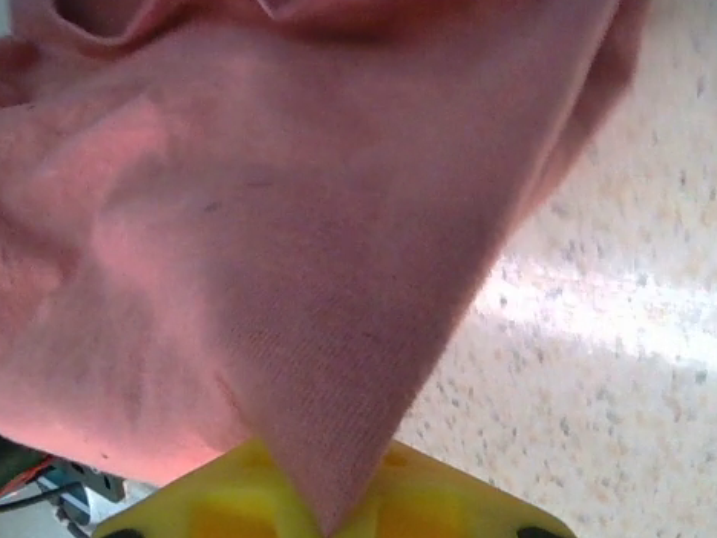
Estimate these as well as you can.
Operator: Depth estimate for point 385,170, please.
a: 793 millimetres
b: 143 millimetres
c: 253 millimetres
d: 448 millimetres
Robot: b
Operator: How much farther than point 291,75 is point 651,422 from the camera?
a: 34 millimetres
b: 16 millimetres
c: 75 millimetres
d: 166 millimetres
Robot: a
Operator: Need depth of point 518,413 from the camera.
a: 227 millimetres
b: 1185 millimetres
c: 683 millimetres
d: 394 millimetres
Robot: a
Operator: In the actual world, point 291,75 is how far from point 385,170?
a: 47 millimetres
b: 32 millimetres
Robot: a
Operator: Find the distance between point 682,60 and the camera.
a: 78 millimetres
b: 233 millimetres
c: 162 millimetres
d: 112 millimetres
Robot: c
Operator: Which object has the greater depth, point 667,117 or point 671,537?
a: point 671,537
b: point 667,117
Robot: a
